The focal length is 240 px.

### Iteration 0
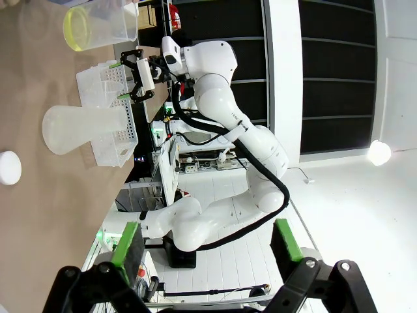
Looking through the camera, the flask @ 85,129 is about 40 cm away.
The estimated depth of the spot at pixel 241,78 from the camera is 460 cm.

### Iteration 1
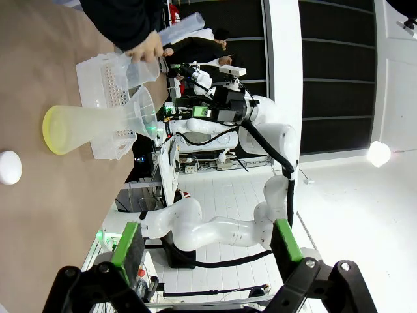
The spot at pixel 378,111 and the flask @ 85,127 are 613 cm apart.
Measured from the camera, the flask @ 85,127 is 40 cm away.
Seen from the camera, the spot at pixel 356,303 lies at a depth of 7 cm.

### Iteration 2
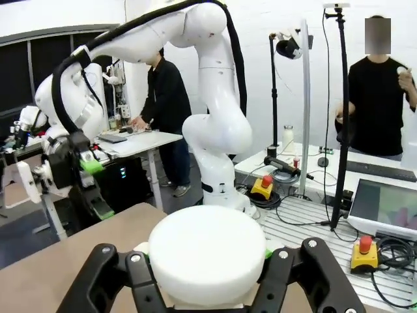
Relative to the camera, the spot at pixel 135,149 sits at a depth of 172 cm.
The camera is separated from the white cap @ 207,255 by 9 cm.
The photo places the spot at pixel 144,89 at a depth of 411 cm.
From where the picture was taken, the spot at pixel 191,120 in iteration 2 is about 74 cm away.
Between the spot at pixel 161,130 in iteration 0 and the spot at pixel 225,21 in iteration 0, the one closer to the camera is the spot at pixel 161,130 in iteration 0.
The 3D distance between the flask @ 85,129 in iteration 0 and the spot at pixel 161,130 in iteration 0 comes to 156 cm.
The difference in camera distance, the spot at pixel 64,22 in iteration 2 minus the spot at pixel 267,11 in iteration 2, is 96 cm.
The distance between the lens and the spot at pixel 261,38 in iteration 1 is 420 cm.
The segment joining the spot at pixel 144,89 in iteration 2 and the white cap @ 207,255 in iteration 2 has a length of 439 cm.
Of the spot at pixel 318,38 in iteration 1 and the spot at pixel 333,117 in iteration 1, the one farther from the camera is the spot at pixel 333,117 in iteration 1.
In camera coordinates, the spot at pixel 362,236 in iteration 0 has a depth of 301 cm.
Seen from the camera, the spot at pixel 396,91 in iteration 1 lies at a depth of 374 cm.
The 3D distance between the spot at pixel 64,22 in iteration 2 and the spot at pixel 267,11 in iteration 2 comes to 346 cm.
